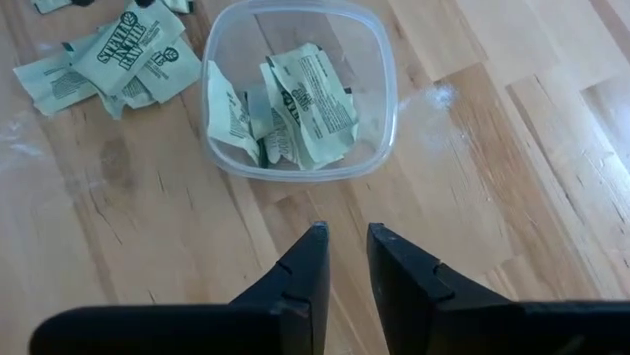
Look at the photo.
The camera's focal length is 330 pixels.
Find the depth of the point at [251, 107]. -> 17.2 centimeters.
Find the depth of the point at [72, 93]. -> 19.2 centimeters.
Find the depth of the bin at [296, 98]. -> 16.8 centimeters.
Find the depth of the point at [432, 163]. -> 19.8 centimeters.
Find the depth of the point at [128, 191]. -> 18.7 centimeters.
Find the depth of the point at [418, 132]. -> 20.1 centimeters.
